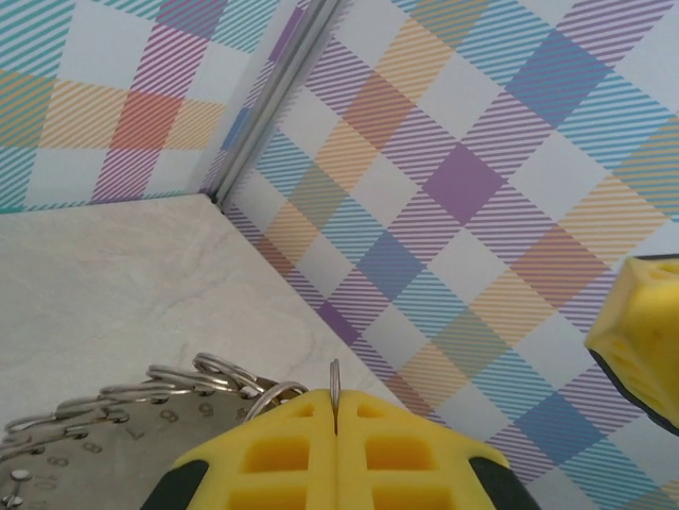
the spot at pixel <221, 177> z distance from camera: 30.8in
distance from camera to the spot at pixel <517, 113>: 22.2in
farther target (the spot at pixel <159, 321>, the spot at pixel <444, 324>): the spot at pixel <444, 324>
